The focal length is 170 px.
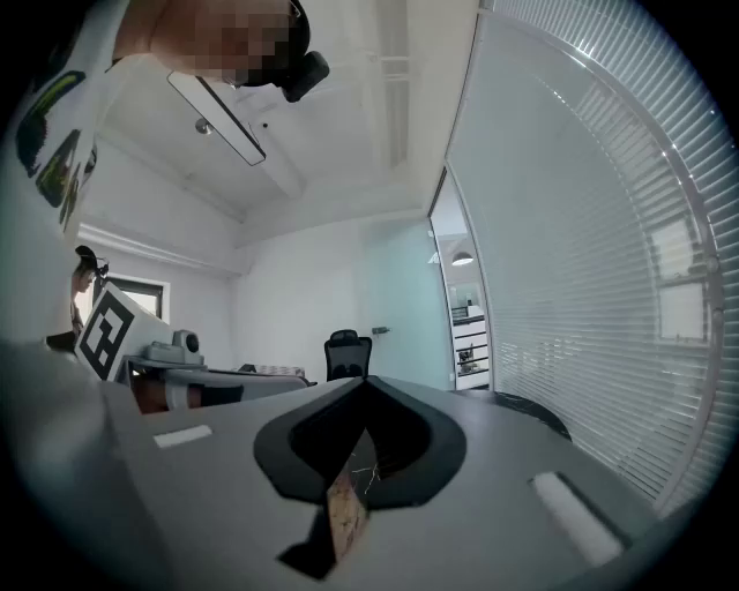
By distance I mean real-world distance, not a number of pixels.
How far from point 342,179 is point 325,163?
368 millimetres

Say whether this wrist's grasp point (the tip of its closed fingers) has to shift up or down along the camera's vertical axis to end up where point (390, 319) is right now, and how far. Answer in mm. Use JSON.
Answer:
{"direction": "down", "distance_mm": 295}

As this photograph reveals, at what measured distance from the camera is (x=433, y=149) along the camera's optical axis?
4.181 feet

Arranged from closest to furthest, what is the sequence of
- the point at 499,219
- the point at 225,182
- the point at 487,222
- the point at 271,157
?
1. the point at 499,219
2. the point at 487,222
3. the point at 271,157
4. the point at 225,182

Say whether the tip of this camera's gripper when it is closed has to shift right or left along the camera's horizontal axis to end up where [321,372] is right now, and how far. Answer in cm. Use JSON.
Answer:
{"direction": "left", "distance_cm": 58.6}

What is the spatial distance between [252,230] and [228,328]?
1.689 metres

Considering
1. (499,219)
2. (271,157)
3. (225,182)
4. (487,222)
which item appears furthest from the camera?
(225,182)

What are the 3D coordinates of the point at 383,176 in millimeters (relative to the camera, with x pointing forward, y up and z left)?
(2382, 1758, -239)

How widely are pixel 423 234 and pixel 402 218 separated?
0.359 m

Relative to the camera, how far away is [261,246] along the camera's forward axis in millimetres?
2472

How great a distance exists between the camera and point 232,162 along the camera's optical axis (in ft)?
5.479

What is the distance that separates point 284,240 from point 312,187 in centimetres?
100.0

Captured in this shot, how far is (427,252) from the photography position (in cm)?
211.4

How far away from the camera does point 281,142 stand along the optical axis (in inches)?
67.72

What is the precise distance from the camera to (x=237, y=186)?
2.090m

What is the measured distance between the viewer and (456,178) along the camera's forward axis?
3.758 ft

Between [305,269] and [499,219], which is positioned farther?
[305,269]

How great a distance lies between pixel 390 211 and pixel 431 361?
2016mm

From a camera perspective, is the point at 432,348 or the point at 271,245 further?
the point at 271,245

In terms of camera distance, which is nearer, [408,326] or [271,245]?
[408,326]

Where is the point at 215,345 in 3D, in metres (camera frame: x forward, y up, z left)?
(2.021, -0.831, 2.280)

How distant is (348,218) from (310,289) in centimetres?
111.0

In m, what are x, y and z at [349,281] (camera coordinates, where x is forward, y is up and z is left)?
(2.175, 0.114, 0.242)

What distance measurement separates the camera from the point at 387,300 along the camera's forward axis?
2.079 m

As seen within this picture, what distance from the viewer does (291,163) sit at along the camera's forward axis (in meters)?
2.091

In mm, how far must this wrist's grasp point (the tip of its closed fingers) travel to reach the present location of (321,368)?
2233

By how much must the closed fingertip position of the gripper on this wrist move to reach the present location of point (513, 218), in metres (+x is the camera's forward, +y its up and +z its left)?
(0.553, 0.399, -0.708)
